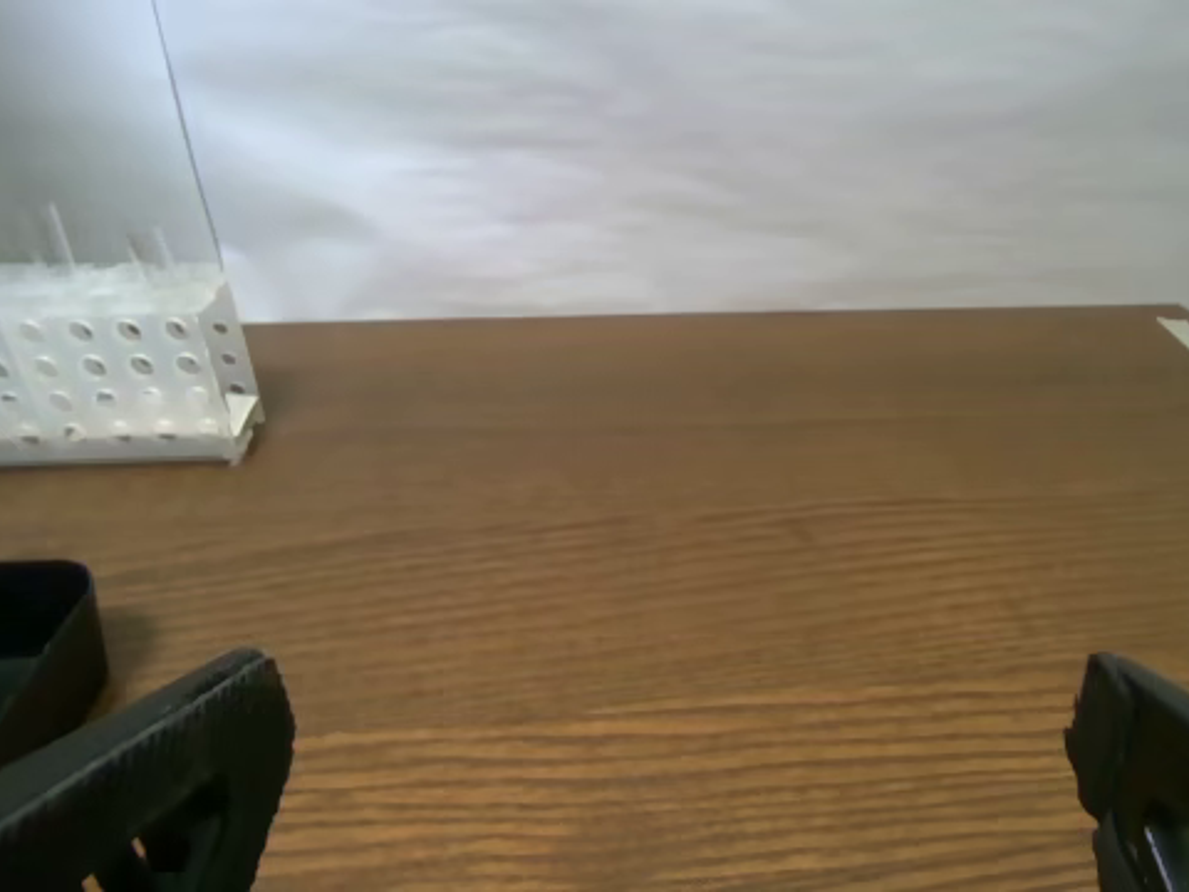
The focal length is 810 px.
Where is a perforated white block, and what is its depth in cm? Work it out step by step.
Position in the image: (63, 367)
Endpoints: (70, 269), (76, 462)
Size in the image = sqrt((76 - 70)**2 + (462 - 269)**2) = 193 px
True size ~ 10.0 cm
Distance from the camera = focal length * true size / size in the image = 810 * 10.0 / 193 = 42.0 cm
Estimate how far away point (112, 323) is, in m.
0.39
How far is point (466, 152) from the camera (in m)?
0.55
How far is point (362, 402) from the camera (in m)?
0.50
